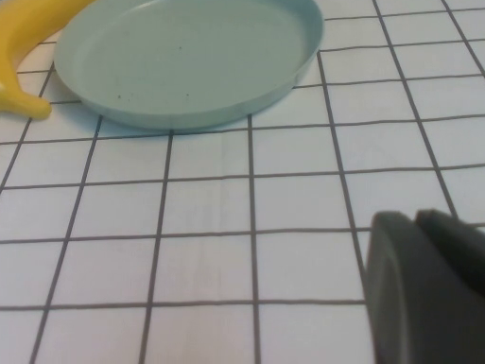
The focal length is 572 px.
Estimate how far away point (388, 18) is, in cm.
41.4
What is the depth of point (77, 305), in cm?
26.6
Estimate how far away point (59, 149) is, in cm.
35.2
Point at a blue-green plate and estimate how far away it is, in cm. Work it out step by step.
Position in the image: (189, 42)
Edges: (59, 77), (323, 22)
Size in pixels = √((323 - 59)² + (77 - 22)²) = 270 px
Real size ≈ 18.1 cm
Distance = focal length × real size / size in pixels = 572 × 18.1 / 270 = 38.3 cm
